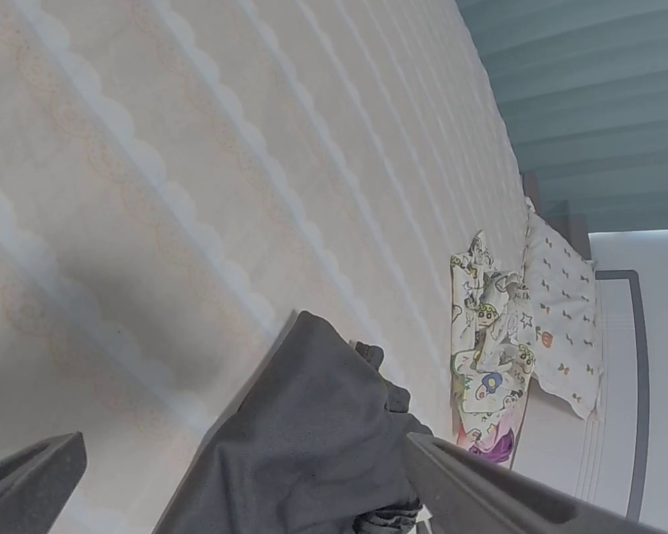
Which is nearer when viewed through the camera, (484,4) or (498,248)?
(498,248)

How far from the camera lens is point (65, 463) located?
0.063m

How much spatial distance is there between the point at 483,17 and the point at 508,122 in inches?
18.19

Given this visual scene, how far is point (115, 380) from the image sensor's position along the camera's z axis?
0.138m

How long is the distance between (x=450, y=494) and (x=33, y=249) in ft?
0.559

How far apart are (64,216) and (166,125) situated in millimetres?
78

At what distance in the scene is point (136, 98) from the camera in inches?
6.01

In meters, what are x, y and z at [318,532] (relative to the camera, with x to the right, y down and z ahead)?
(-0.001, 0.213, 0.239)

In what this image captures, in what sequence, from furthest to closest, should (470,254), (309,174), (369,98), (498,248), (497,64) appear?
1. (497,64)
2. (498,248)
3. (470,254)
4. (369,98)
5. (309,174)

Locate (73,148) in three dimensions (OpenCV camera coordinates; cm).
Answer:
(-11.8, -5.8, 12.6)

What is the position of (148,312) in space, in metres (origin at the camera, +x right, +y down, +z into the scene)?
(-0.092, 0.023, 0.155)

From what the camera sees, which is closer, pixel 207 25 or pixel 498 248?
pixel 207 25

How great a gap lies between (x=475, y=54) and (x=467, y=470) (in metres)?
1.238

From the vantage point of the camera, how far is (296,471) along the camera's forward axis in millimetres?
216

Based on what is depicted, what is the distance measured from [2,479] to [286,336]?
18.5 cm

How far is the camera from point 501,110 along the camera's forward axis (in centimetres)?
142.9

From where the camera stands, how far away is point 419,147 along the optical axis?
45.7 centimetres

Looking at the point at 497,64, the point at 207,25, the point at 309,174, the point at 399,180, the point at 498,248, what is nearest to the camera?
the point at 207,25

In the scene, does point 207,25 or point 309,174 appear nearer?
point 207,25

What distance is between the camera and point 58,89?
0.388 feet

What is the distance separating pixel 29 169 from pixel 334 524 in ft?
1.084

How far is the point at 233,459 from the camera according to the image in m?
0.178

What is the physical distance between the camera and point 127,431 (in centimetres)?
14.0
